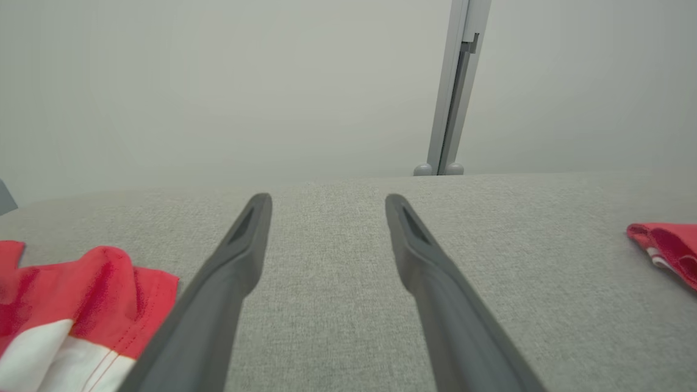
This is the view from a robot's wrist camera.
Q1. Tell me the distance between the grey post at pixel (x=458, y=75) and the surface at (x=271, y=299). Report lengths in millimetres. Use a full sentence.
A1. The vector from the grey post at pixel (x=458, y=75) to the surface at (x=271, y=299) has a length of 562 mm.

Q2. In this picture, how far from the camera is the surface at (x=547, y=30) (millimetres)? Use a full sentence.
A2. The estimated depth of the surface at (x=547, y=30) from the camera is 531 mm.

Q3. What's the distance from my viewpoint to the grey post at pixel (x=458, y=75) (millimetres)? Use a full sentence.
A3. The camera is separated from the grey post at pixel (x=458, y=75) by 583 mm.

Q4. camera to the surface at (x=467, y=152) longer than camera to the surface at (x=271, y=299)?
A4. Yep

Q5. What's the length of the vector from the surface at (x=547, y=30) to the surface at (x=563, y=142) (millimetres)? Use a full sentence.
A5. A string stretched from the surface at (x=547, y=30) to the surface at (x=563, y=142) would measure 251 mm.

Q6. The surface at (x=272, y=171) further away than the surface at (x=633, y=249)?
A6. Yep

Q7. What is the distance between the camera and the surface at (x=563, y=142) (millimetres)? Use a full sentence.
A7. From the viewpoint of this photo, the surface at (x=563, y=142) is 659 mm away.

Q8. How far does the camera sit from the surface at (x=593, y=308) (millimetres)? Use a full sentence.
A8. The surface at (x=593, y=308) sits 188 mm from the camera.

